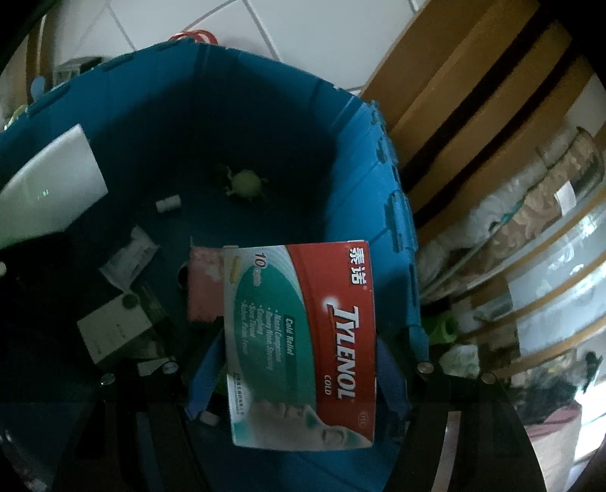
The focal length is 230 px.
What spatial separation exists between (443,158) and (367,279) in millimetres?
584

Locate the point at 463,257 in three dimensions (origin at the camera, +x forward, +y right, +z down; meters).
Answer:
(0.620, 0.525, 0.016)

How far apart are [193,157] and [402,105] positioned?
0.52m

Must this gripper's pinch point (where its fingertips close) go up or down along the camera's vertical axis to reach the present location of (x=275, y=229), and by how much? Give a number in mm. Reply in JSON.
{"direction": "up", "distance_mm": 79}

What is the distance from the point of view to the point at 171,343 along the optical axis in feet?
0.91

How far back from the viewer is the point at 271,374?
0.09 metres

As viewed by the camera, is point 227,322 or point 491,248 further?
point 491,248

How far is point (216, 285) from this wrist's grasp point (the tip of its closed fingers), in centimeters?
22.2

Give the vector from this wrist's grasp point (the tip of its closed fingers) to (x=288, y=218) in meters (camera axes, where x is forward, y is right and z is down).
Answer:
(0.322, -0.024, -0.104)

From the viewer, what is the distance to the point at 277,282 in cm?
10.3

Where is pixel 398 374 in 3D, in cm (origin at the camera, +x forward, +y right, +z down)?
(7.2, 3.6, 4.5)

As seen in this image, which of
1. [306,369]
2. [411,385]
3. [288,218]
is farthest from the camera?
[288,218]

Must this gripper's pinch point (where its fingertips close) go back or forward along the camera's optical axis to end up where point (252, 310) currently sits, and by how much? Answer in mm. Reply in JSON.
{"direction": "back", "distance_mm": 29}

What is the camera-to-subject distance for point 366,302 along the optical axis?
0.10 meters

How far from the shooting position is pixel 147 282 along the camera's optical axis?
0.30 m

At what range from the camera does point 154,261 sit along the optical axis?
321 mm

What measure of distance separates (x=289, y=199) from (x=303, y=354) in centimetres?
41.9

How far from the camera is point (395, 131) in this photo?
50.0 centimetres

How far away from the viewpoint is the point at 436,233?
64.2 centimetres

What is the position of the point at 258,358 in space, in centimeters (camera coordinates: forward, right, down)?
(9.4, -1.8, 4.6)

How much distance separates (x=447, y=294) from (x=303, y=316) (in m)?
0.85

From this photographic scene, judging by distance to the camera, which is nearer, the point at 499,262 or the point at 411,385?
the point at 411,385

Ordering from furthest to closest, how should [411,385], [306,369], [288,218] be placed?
[288,218], [306,369], [411,385]

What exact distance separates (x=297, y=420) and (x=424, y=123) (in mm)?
622

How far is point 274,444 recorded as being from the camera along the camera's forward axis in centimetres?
8.0

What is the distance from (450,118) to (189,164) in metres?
0.63

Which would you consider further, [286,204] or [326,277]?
[286,204]
